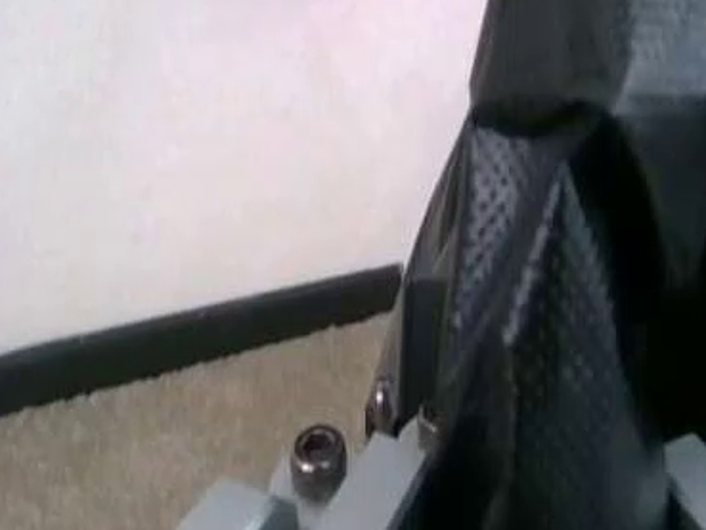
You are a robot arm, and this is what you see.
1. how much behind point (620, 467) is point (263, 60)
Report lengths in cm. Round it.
45
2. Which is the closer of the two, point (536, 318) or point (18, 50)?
point (536, 318)
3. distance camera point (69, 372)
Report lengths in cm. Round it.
57
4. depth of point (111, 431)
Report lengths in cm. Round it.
57
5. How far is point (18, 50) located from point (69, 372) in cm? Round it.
22
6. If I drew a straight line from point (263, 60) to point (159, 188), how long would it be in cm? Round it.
12
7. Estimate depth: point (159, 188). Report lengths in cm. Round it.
53
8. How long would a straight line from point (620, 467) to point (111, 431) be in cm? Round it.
56
